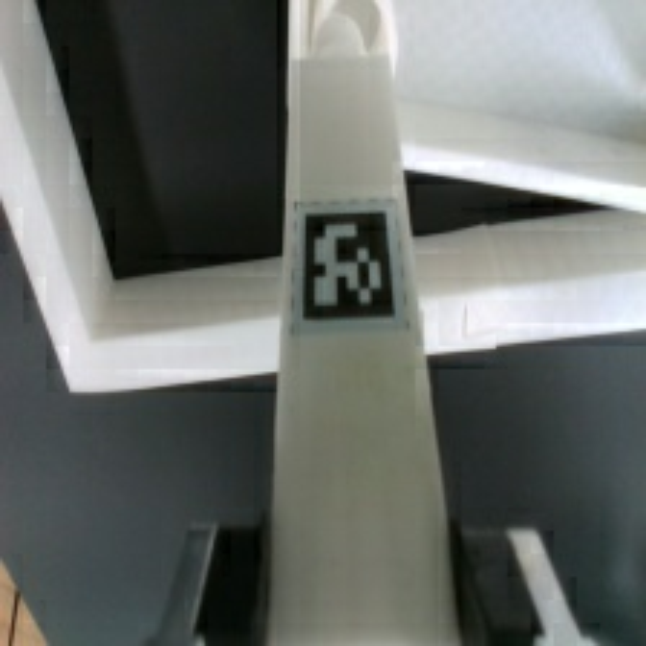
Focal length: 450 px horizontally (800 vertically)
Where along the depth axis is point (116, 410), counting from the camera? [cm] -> 29.3 cm or so.
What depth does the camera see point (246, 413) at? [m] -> Roughly 0.290 m.
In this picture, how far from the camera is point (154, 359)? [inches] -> About 9.3 in from the camera.
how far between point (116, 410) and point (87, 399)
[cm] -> 1.8 cm or so.
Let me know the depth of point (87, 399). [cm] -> It's about 29.1 cm away.
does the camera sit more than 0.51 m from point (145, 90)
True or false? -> false
